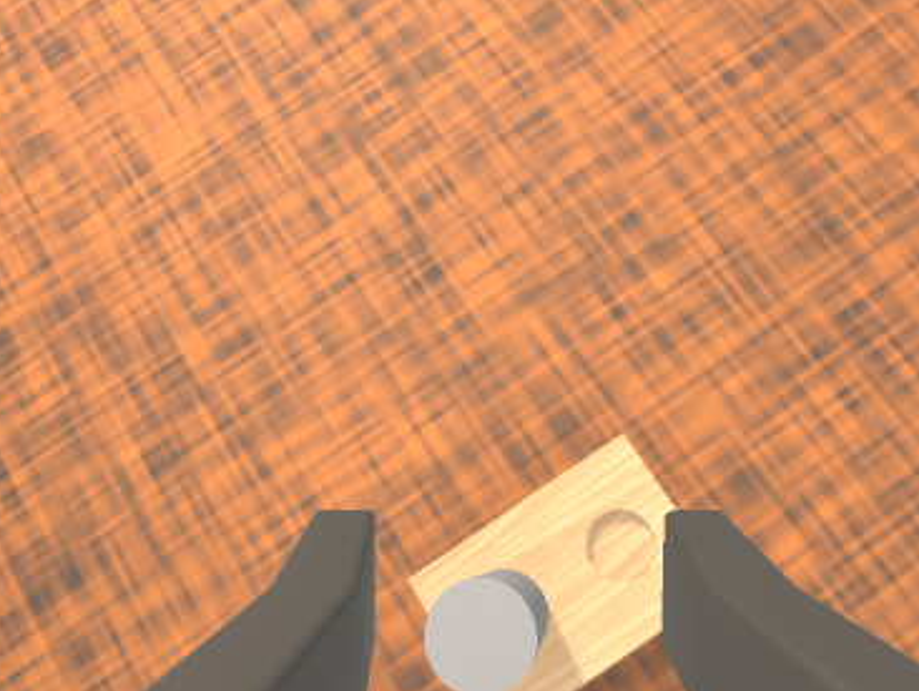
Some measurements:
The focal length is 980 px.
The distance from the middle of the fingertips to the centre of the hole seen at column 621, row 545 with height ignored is 20 millimeters.
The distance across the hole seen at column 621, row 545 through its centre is 20 millimeters.
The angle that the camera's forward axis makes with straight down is 13 degrees.
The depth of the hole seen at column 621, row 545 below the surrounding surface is 4 millimeters.
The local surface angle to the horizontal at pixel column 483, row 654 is 0 degrees.
